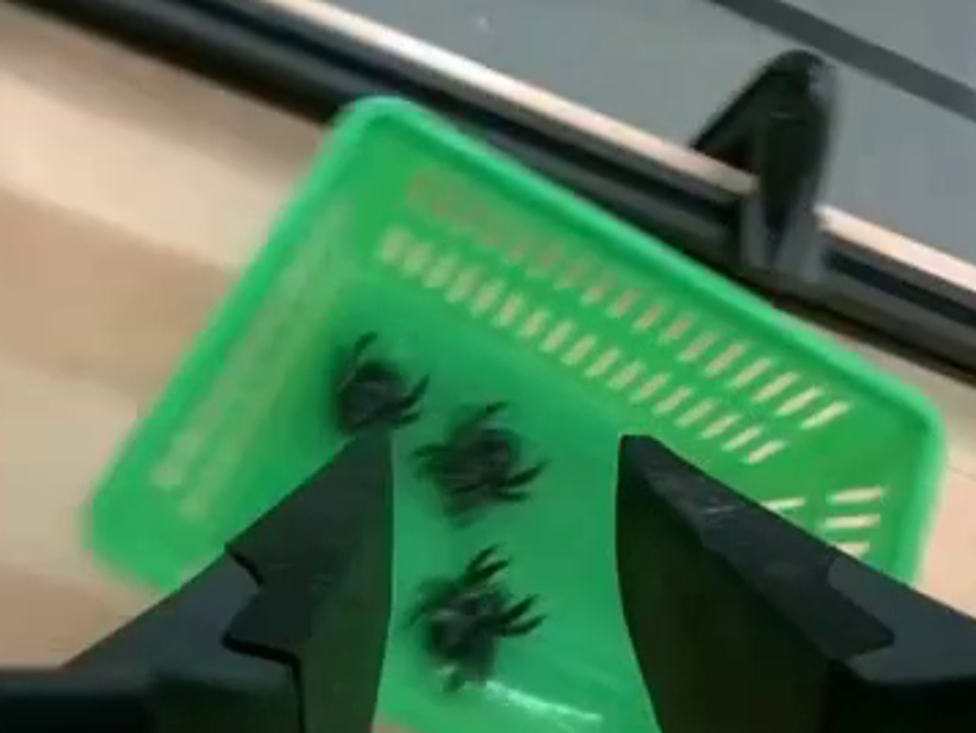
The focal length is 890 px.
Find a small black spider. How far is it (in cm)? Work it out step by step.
Location: (373, 395)
Endpoints: (337, 375), (420, 403)
Size in the image = √((420 - 337)² + (403 - 375)²) = 88 px
Real size ≈ 2.2 cm
Distance = focal length · real size / size in the image = 890 · 2.2 / 88 = 22.3 cm
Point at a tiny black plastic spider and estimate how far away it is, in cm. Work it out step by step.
Location: (471, 616)
Endpoints: (428, 648), (513, 598)
Size in the image = √((513 - 428)² + (648 - 598)²) = 99 px
Real size ≈ 2.4 cm
Distance = focal length · real size / size in the image = 890 · 2.4 / 99 = 21.6 cm
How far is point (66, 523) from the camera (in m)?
0.205
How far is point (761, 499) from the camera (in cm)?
23.6
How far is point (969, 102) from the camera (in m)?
1.521
